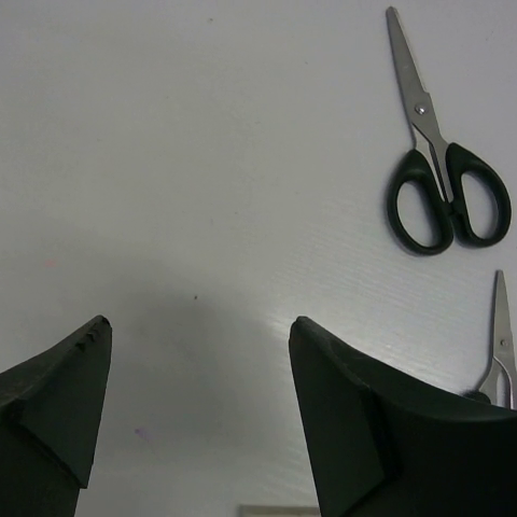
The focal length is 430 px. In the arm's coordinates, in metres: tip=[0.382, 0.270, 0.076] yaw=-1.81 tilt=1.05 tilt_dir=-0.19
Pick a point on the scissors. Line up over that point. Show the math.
Scissors: pixel (435, 164)
Going straight down, the gripper lands at: (216, 336)
Offset right in the image ≈ 0.126 m
Offset up in the image ≈ 0.094 m
Image right, in the arm's axes = (cos(yaw), sin(yaw)) = (cos(-1.81), sin(-1.81)) = (-0.237, -0.972)
Image up, in the arm's axes = (-sin(yaw), cos(yaw)) = (0.972, -0.237)
Move = offset right × image right + offset up × image up = 0.126 × (-0.237, -0.972) + 0.094 × (0.972, -0.237) = (0.062, -0.145) m
Target = tip + move = (0.382, 0.270) + (0.062, -0.145) = (0.444, 0.125) m
Length of the move = √(0.062² + (-0.145)²) = 0.158 m
Already lined up (within 0.02 m)? 0.158 ≥ 0.02, so no
